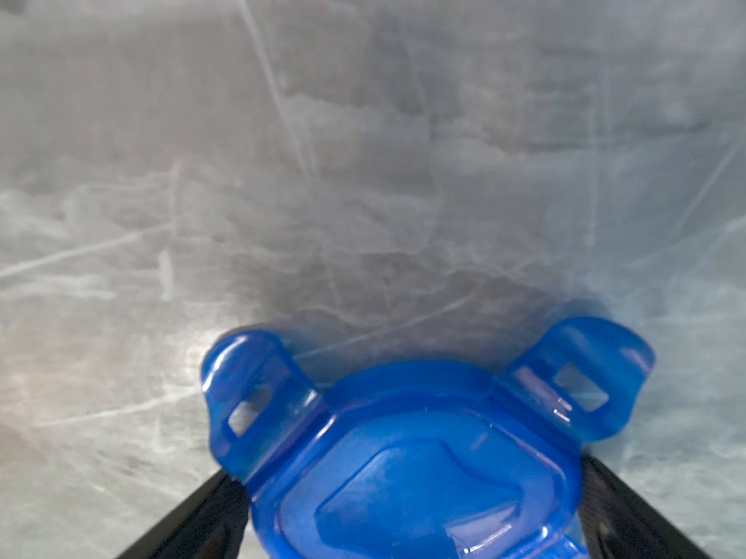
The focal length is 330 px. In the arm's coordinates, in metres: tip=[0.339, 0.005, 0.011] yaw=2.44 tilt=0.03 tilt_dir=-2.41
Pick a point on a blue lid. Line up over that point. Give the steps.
Blue lid: at (410, 477)
Going straight down, the gripper lands at: (414, 475)
Offset right in the picture ~ -0.001 m
Offset up in the picture ~ 0.009 m
Picture right, in the arm's axes = (cos(yaw), sin(yaw)) = (cos(2.44), sin(2.44)) = (-0.764, 0.645)
Picture up, in the arm's axes = (-sin(yaw), cos(yaw)) = (-0.645, -0.764)
Move = offset right * picture right + offset up * picture up = -0.001 * (-0.764, 0.645) + 0.009 * (-0.645, -0.764) = (-0.005, -0.008) m
New position = tip + move = (0.339, 0.005) + (-0.005, -0.008) = (0.334, -0.003) m
Length of the move = sqrt((-0.005)**2 + (-0.008)**2) = 0.009 m
Lined up already (within 0.02 m)? 0.009 < 0.02, so yes
